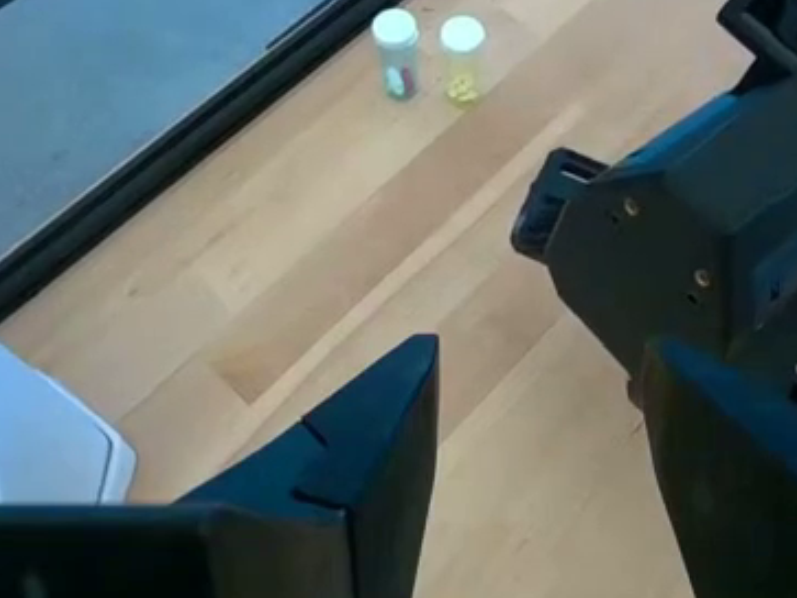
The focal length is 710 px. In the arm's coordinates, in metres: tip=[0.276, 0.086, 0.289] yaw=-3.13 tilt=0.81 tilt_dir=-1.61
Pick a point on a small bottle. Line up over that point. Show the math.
Small bottle: at (394, 25)
Spot straight below the gripper: (467, 538)
Offset right in the image ≈ -0.049 m
Offset up in the image ≈ 0.285 m
Image right, in the arm's axes = (cos(yaw), sin(yaw)) = (cos(-3.13), sin(-3.13)) = (-1.000, -0.012)
Image up, in the arm's axes = (-sin(yaw), cos(yaw)) = (0.012, -1.000)
Move = offset right × image right + offset up × image up = -0.049 × (-1.000, -0.012) + 0.285 × (0.012, -1.000) = (0.052, -0.284) m
New position = tip + move = (0.276, 0.086) + (0.052, -0.284) = (0.328, -0.198) m
Length of the move = √(0.052² + (-0.284)²) = 0.289 m
Already lined up (within 0.02 m)? 0.289 ≥ 0.02, so no
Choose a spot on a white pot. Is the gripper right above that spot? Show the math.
White pot: at (53, 458)
Spot straight below the gripper: (467, 538)
Offset right in the image ≈ -0.184 m
Offset up in the image ≈ 0.026 m
Image right, in the arm's axes = (cos(yaw), sin(yaw)) = (cos(-3.13), sin(-3.13)) = (-1.000, -0.012)
Image up, in the arm's axes = (-sin(yaw), cos(yaw)) = (0.012, -1.000)
Move = offset right × image right + offset up × image up = -0.184 × (-1.000, -0.012) + 0.026 × (0.012, -1.000) = (0.184, -0.024) m
New position = tip + move = (0.276, 0.086) + (0.184, -0.024) = (0.460, 0.062) m
Length of the move = √(0.184² + (-0.024)²) = 0.186 m
Lined up (within 0.02 m)? 0.186 ≥ 0.02, so no
